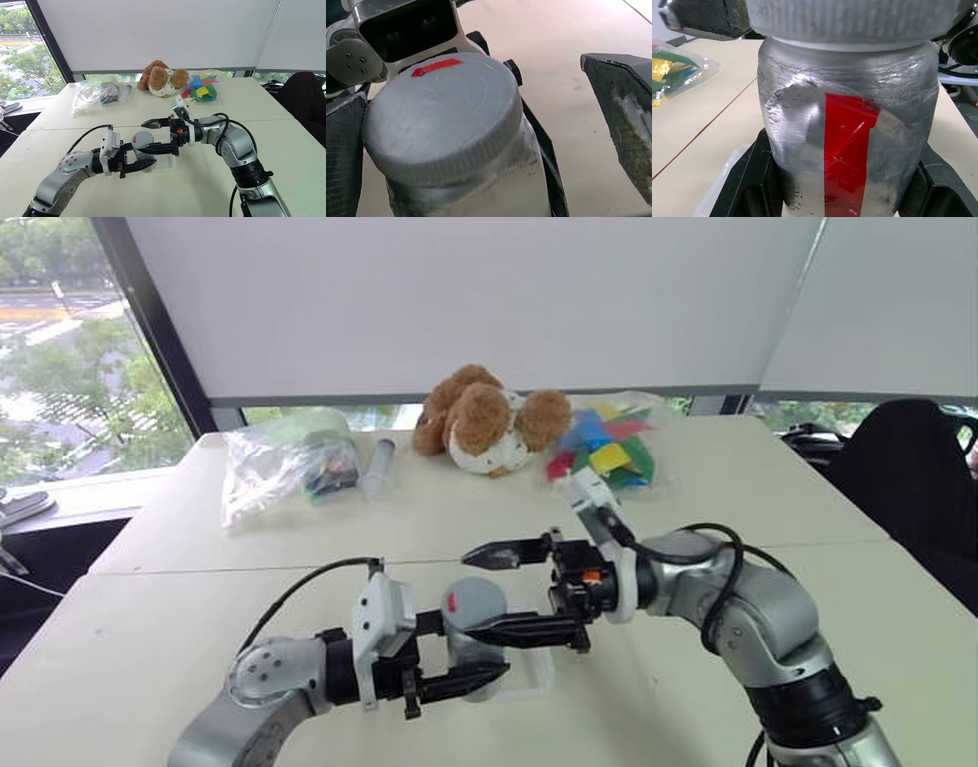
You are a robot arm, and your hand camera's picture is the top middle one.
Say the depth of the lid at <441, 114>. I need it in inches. 4
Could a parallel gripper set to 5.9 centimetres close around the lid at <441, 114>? yes
